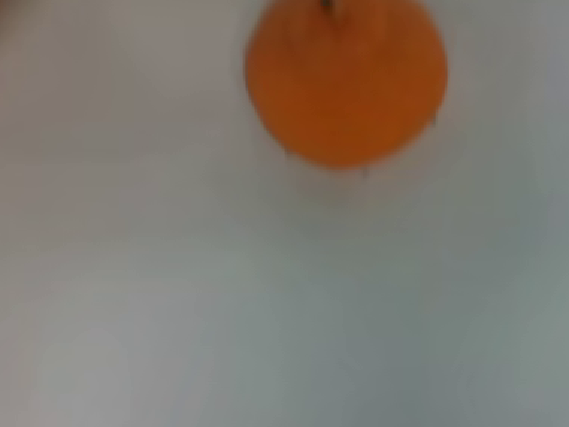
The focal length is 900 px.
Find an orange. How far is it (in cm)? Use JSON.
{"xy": [347, 61], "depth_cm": 36.4}
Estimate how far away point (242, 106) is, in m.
0.42
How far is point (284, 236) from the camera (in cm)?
40.1
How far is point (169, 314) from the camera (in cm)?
39.2
